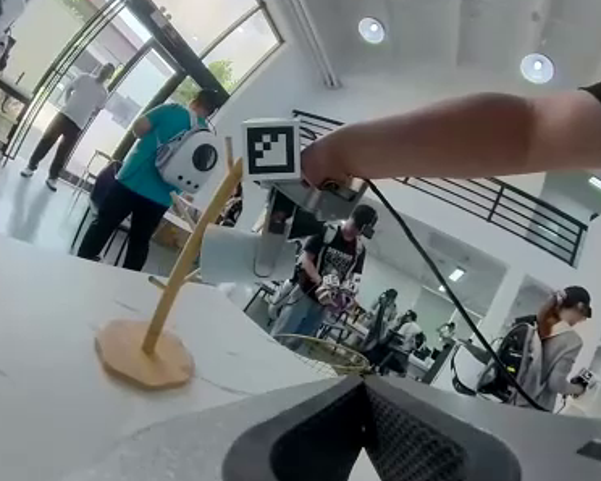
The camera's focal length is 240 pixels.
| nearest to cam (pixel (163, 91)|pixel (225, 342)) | Pixel (225, 342). |
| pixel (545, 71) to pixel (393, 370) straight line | 4.8 m. |
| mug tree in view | Yes. |
